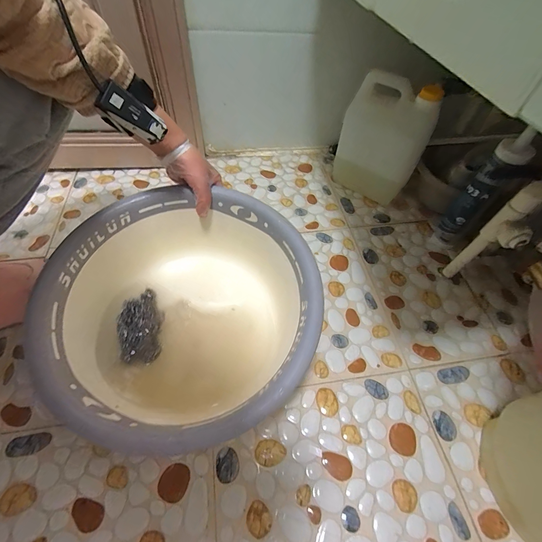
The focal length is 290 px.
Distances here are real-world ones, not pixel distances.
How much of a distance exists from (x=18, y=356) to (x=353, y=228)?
0.621 metres

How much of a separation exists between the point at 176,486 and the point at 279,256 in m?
0.325

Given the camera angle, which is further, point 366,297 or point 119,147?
point 119,147

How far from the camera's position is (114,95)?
30.4 cm

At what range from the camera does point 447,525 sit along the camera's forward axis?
0.343 m

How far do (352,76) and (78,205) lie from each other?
2.042 ft

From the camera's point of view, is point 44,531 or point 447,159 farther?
point 447,159

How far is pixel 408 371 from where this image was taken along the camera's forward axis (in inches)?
17.57

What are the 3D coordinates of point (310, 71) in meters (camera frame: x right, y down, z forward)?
(0.083, -0.418, 0.610)

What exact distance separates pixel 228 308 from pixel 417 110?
46.3cm

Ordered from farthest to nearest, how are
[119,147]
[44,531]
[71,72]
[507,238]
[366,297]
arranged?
[119,147] > [366,297] > [507,238] > [44,531] > [71,72]

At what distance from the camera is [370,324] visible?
486 mm

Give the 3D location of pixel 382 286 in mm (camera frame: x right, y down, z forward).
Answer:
(203, 29, 531)

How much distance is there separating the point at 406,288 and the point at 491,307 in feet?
0.488

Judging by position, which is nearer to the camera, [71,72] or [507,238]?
[71,72]

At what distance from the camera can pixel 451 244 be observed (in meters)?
0.578

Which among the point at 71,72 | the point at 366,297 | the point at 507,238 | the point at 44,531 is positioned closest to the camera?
the point at 71,72

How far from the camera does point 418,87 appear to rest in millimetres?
493

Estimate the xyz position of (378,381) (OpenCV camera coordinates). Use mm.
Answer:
(161, 165, 436)

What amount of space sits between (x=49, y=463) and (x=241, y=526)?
0.249m

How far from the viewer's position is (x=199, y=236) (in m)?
0.490

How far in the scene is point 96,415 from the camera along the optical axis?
301mm

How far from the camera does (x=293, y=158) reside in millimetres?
738
